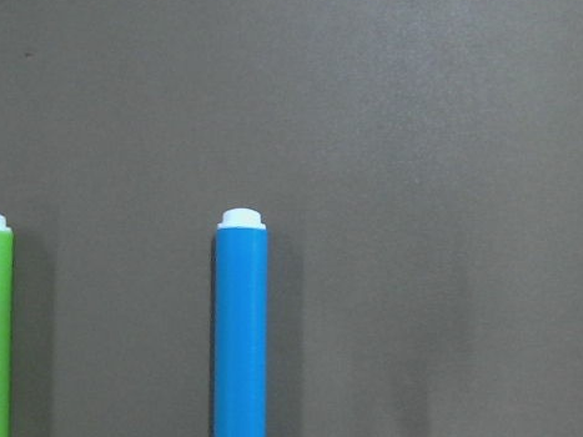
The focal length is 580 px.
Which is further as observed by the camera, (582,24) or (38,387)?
(582,24)

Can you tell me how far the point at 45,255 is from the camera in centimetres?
18.5

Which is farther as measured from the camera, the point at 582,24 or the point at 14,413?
the point at 582,24

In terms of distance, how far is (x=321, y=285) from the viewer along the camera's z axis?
0.188m

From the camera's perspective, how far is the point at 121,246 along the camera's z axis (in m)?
0.187

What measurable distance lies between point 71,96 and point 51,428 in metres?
0.109

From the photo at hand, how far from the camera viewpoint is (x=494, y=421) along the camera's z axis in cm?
18.5

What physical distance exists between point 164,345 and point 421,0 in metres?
0.144

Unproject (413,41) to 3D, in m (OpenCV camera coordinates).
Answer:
(0.041, -0.060, 0.198)

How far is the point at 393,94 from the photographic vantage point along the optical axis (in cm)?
19.6

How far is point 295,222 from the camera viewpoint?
19.0cm

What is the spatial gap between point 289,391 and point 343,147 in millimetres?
82

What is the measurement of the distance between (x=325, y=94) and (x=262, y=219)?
0.047 metres

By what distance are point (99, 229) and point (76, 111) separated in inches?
1.59

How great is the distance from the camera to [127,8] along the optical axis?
0.196 metres

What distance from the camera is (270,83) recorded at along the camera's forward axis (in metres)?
0.195

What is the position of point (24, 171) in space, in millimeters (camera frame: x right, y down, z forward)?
(-89, -16, 188)

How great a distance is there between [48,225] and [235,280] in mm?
66

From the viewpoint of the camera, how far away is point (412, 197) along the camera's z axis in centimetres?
19.2

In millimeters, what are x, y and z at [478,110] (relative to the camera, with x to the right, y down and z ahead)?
(62, -36, 196)
